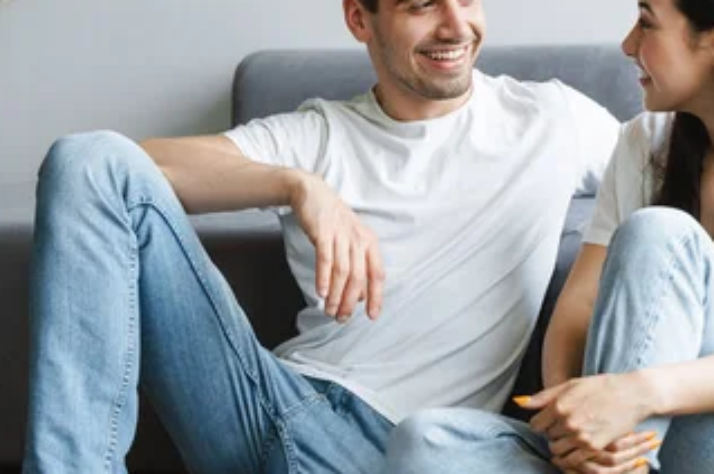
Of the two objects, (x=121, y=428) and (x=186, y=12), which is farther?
(x=186, y=12)

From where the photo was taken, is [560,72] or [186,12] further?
[186,12]

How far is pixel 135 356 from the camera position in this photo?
189 centimetres

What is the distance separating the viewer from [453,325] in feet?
6.53

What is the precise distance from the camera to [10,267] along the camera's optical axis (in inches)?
104

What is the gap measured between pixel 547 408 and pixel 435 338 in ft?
1.10

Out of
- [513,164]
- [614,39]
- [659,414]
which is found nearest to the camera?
[659,414]

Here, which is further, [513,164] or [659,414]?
[513,164]

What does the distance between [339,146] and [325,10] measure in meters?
1.39

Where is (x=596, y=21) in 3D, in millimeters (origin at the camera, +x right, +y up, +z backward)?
(488, 440, -3198)

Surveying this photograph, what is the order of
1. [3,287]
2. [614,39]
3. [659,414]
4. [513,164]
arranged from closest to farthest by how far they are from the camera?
[659,414]
[513,164]
[3,287]
[614,39]

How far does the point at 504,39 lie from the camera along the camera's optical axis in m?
3.27

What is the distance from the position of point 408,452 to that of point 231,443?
0.28 meters

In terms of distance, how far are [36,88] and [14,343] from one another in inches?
47.9

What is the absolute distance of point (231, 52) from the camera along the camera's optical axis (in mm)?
3542

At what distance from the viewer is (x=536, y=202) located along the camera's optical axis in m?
2.04

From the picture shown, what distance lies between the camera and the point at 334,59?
312cm

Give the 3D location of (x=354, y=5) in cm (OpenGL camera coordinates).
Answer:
(0, 31, -212)

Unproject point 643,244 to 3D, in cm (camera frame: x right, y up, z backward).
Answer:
(31, -1, -171)

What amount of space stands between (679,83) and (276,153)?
55cm

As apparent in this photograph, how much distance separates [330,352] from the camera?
79.3 inches

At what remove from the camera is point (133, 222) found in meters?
1.88

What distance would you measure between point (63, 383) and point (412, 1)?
66 centimetres
